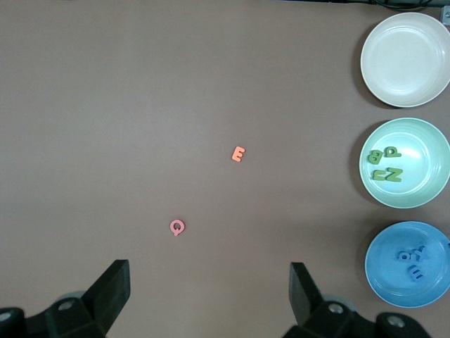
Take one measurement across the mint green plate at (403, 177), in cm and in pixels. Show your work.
True span ≈ 19.6 cm
Edges: (404, 118), (404, 208)
Span in pixels = 208 - 118 = 90 px
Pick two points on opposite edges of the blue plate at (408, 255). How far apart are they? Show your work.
True span ≈ 19.7 cm
Edges: (407, 221), (407, 307)
Span in pixels = 307 - 221 = 86 px
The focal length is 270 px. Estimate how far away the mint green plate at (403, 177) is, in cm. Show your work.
Distance from the camera = focal length × true span / span in pixels = 270 × 19.6 / 90 = 58.8 cm
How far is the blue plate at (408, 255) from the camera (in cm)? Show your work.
Distance from the camera = focal length × true span / span in pixels = 270 × 19.7 / 86 = 61.8 cm
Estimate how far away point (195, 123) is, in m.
0.629
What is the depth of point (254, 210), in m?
0.635
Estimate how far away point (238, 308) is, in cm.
65.1
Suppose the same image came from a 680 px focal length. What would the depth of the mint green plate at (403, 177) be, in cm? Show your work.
Distance from the camera = focal length × true span / span in pixels = 680 × 19.6 / 90 = 148.1 cm
